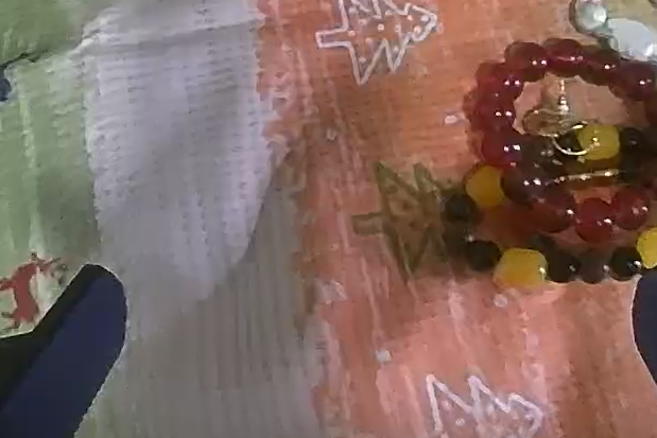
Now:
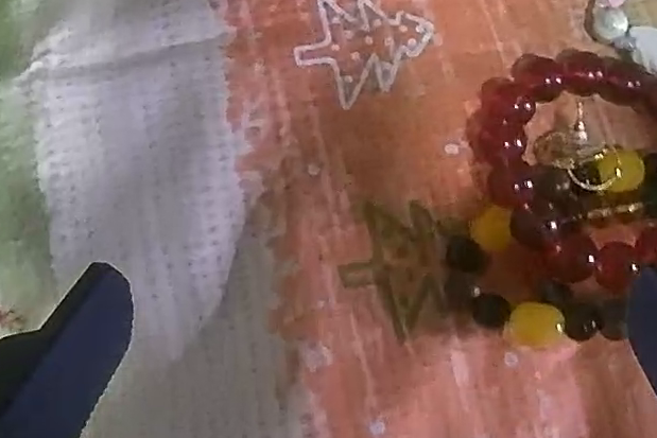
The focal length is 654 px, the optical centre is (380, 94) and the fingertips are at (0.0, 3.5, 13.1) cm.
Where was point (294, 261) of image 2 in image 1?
[313, 211]
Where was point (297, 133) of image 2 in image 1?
[317, 104]
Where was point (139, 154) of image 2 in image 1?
[179, 119]
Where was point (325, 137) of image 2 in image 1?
[341, 108]
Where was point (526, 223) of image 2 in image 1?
[514, 180]
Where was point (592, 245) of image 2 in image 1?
[572, 200]
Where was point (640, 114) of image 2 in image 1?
[616, 93]
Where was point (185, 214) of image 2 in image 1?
[218, 172]
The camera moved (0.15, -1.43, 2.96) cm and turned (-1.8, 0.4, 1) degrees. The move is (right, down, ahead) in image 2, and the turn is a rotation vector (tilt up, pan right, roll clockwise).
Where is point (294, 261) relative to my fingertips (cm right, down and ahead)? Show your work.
Match in image 1: (313, 211)
Lens distortion: small
With the camera's turn undone = (313, 211) rotated by (1.8, -0.4, -1) degrees = (311, 191)
Disparity in y = 191 - 261 = -70 px
Pixels from centre = 191 - 94 = 97 px
Depth = (focal length × move down - pixels from centre × move ahead) / disparity = (654 × (-1.43) - 97 × 2.96) / (-70) = (-935.22 - 287.12) / (-70) = -1222.34 / (-70) = 17.5 cm
Right of the camera ≈ -2.3 cm
Down from the camera ≈ 4.6 cm
Offset = (right, down, depth) - fingertips = (-2.3, 4.6, 17.5) - (0.0, 3.5, 13.1) = (-2.3, 1.1, 4.4) cm
Is that point where the fingertips would close? no
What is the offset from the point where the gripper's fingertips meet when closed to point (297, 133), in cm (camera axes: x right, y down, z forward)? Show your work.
Match in image 1: (317, 104)
Lens distortion: small
With the camera's turn undone = (317, 104) rotated by (1.8, -0.4, -1) degrees = (312, 85)
Disparity in y = 85 - 133 = -48 px
Pixels from centre = 85 - 94 = -9 px
Depth = (focal length × move down - pixels from centre × move ahead) / disparity = (654 × (-1.43) - (-9) × 2.96) / (-48) = (-935.22 - (-26.64)) / (-48) = -908.58 / (-48) = 18.9 cm
Right of the camera = (x - centre x) × depth / focal length = (297 - 380) × 18.9 / 654 = -2.4 cm
Down from the camera = (y - centre y) × depth / focal length = (133 - 94) × 18.9 / 654 = 1.1 cm
Offset = (right, down, depth) - fingertips = (-2.4, 1.1, 18.9) - (0.0, 3.5, 13.1) = (-2.4, -2.4, 5.8) cm
Is that point where the fingertips would close? no
